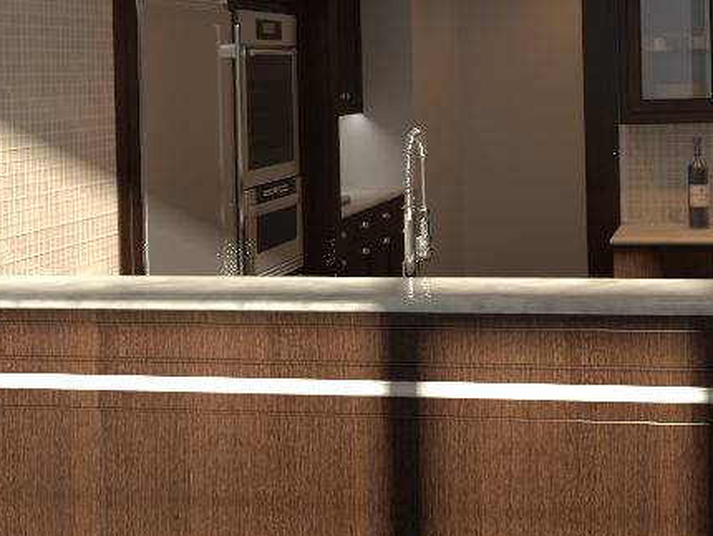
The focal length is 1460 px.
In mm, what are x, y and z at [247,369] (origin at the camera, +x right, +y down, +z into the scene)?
(-241, 221, 3341)

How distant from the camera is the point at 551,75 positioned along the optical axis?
9.86 m

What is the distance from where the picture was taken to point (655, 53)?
5947 mm

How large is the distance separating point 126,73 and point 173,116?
0.41 meters

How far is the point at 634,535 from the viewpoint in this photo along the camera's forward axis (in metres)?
3.18

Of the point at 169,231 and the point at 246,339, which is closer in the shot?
the point at 246,339

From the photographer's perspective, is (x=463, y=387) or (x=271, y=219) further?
(x=271, y=219)

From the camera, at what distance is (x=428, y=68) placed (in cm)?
896

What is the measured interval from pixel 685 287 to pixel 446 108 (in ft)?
21.0

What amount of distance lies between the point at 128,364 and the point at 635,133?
346cm

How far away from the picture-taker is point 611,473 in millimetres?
3175

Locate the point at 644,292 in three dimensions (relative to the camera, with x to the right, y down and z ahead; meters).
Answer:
(0.62, 0.05, 3.18)

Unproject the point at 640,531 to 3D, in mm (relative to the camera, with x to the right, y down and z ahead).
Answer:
(604, 553, 3175)

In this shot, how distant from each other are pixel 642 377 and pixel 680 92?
3.07 meters

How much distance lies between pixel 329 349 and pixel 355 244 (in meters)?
4.11

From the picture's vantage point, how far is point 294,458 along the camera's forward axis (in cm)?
335

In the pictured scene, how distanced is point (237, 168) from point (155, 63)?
83 centimetres

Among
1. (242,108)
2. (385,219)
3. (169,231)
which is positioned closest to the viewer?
(169,231)

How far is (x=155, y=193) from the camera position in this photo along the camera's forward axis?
4.93 metres

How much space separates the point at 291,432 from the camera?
3.34 m

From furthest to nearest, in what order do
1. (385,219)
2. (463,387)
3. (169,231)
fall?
(385,219), (169,231), (463,387)

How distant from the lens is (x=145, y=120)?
15.8ft

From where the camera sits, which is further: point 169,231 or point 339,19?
point 339,19
